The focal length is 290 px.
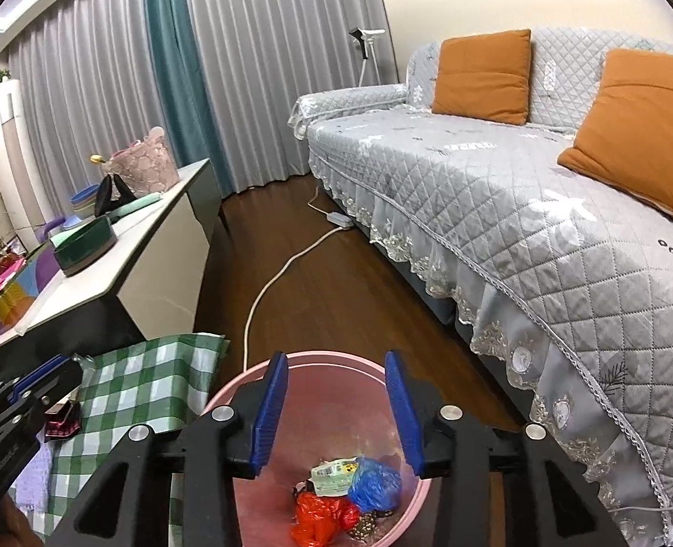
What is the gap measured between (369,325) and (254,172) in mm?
1744

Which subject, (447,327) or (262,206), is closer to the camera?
(447,327)

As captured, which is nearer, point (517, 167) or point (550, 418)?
point (550, 418)

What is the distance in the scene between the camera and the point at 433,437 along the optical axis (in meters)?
0.069

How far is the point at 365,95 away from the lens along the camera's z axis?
1481 millimetres

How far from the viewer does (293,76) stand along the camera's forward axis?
1752 mm

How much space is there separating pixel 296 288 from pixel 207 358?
59.8cm

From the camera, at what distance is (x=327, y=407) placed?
37.0 cm

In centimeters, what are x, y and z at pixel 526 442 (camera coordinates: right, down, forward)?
(5.3, 4.6, 5.8)

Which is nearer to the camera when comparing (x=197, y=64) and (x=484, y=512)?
(x=484, y=512)

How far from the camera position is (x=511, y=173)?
0.351 metres

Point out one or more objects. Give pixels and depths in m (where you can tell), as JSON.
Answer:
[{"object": "red bag", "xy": [319, 521], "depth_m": 0.296}, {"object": "grey quilted sofa", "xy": [550, 214], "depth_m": 0.263}, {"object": "white cable", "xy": [266, 286]}, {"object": "green snack wrapper", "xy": [333, 473], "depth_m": 0.398}, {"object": "blue plastic bag", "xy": [376, 483]}, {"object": "pink bin", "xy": [317, 357], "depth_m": 0.336}]

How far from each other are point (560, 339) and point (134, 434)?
38.7 cm

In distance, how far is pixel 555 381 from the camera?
0.278 meters

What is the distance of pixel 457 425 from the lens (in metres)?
0.069

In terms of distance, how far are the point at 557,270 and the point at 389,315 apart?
1.739ft

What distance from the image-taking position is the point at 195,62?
4.823 feet

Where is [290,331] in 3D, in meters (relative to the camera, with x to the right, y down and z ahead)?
(-0.125, 0.159, 0.781)
